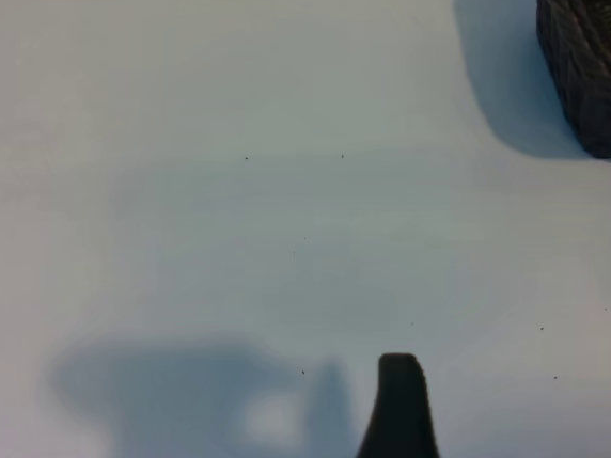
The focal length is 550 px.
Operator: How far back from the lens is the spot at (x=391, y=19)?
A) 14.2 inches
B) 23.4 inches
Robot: A)
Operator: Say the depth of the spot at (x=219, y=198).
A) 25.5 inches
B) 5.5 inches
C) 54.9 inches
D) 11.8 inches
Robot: D)
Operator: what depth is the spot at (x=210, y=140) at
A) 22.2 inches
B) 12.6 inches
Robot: B)
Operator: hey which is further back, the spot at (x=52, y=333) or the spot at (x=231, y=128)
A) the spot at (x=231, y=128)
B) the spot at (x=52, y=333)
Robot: A)
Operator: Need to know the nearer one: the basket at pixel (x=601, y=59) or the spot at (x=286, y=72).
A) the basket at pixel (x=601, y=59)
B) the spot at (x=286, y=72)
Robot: A)
